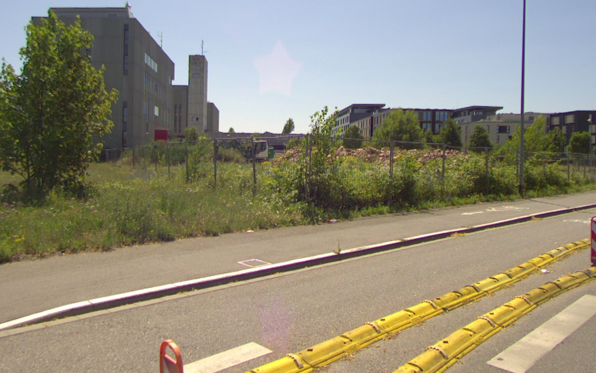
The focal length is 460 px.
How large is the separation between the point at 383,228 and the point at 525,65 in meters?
13.8

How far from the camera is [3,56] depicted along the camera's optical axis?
1257 cm

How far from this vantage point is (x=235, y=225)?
9090mm

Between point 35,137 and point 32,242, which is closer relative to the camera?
point 32,242

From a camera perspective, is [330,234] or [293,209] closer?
[330,234]

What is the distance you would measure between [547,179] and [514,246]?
17.0m

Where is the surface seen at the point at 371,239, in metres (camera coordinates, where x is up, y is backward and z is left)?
(-0.92, -8.66, -1.31)

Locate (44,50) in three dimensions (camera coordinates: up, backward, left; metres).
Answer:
(3.68, -12.10, 7.16)

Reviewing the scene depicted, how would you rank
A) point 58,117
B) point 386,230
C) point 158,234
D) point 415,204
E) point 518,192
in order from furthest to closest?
point 518,192
point 415,204
point 58,117
point 386,230
point 158,234

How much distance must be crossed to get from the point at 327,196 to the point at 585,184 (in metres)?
20.8

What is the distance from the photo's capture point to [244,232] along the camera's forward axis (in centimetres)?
880

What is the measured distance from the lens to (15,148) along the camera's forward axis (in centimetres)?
1193

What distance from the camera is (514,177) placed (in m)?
20.9

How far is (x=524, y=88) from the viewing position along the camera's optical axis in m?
20.1

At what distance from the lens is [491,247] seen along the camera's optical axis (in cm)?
882

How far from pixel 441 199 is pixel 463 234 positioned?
562 cm

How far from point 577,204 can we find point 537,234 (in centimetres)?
898

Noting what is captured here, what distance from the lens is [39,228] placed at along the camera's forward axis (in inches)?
275

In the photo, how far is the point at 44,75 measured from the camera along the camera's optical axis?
13267 millimetres

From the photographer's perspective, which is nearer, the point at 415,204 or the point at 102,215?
the point at 102,215

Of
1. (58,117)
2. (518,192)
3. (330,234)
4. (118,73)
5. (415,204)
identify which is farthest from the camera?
(118,73)

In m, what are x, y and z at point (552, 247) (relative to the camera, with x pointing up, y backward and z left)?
(-1.04, -8.99, -4.53)

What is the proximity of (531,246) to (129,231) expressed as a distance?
7.25 metres
